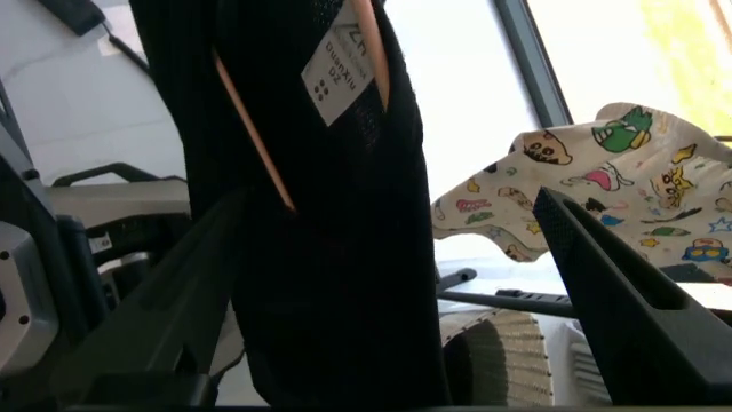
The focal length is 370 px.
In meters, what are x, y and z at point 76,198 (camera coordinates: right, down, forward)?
(-0.678, -0.016, 0.877)

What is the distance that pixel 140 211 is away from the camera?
90.4 cm

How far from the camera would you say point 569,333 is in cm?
136.6

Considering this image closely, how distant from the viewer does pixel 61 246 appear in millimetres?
390

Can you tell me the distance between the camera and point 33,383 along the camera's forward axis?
1.114ft

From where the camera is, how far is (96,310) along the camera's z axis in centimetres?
45.9

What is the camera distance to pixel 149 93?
120.0cm

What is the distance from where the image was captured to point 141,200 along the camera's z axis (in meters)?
0.902

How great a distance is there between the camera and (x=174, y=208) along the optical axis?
2.935 ft

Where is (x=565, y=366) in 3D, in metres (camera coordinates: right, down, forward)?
(0.746, 0.589, 1.336)

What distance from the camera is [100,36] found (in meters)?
1.211
